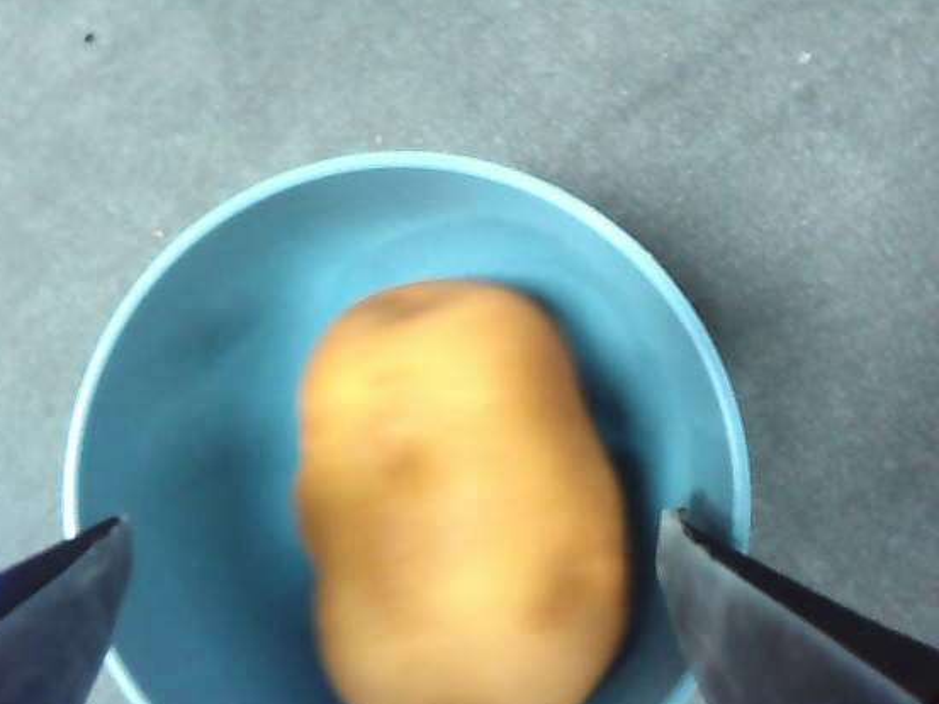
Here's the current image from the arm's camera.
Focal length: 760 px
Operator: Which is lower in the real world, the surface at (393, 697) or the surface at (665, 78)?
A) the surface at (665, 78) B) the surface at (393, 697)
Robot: A) the surface at (665, 78)
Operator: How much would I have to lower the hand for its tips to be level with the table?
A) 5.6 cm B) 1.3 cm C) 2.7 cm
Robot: A) 5.6 cm
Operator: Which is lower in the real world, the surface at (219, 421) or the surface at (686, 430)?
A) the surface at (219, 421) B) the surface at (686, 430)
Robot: A) the surface at (219, 421)
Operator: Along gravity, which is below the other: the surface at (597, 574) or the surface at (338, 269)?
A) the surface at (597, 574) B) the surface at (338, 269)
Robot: B) the surface at (338, 269)
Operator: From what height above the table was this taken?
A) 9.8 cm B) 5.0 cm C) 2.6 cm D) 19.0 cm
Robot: D) 19.0 cm
